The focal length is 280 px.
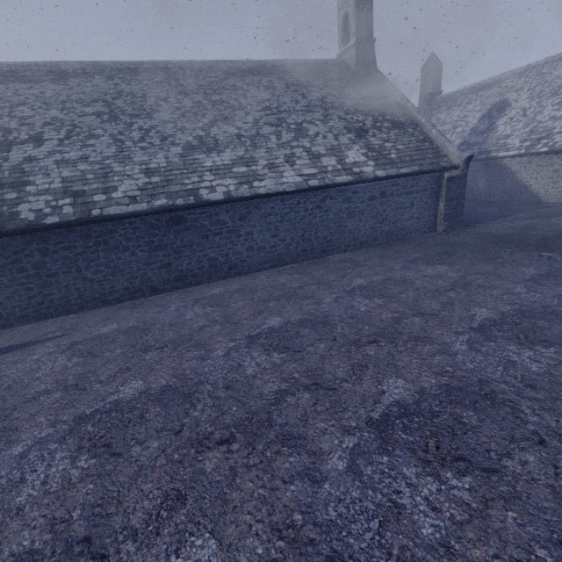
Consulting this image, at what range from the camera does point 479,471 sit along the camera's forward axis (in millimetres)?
3133

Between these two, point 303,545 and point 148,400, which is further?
point 148,400

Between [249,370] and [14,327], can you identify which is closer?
[249,370]

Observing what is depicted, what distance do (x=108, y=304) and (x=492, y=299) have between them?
11.2 metres

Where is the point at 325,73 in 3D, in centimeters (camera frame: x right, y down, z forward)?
(234, -1098, 1486)

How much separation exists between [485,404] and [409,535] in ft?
7.21

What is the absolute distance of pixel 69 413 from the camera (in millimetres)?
4820

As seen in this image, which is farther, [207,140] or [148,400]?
[207,140]

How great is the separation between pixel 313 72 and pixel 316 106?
3.21 m

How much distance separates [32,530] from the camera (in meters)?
3.12

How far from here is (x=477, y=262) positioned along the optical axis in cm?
904

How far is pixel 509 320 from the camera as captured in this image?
5.79m

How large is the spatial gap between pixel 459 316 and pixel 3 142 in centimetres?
1474

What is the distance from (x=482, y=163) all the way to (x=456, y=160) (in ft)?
34.3

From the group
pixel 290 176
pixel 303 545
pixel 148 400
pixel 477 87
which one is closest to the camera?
pixel 303 545

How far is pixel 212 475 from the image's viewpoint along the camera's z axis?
11.4 ft

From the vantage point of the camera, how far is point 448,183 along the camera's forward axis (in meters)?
12.5

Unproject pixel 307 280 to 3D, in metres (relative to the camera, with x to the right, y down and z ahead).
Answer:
(0.90, -0.01, 9.42)

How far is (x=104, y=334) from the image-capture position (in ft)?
24.7

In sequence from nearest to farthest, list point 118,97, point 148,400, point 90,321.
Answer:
point 148,400 < point 90,321 < point 118,97

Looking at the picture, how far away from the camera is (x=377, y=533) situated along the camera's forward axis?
2.72 m

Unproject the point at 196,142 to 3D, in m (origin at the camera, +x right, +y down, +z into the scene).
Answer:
(-3.24, -5.29, 10.76)

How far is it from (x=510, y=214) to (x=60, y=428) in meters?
19.8
